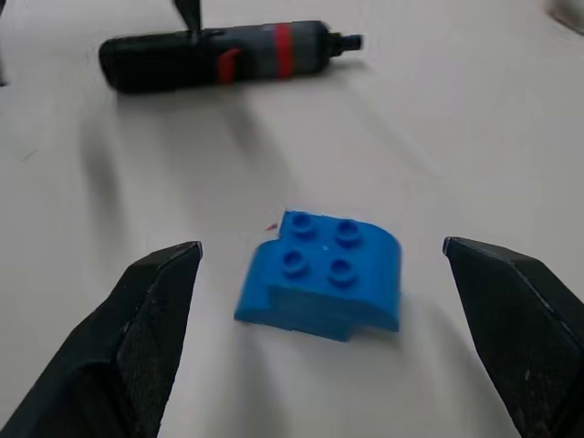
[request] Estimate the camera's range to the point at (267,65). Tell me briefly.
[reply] 238 mm.
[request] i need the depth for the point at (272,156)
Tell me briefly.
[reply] 202 mm, roughly.
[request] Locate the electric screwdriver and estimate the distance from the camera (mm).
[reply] (227,57), 230 mm
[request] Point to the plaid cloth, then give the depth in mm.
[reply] The camera can't see the plaid cloth from here.
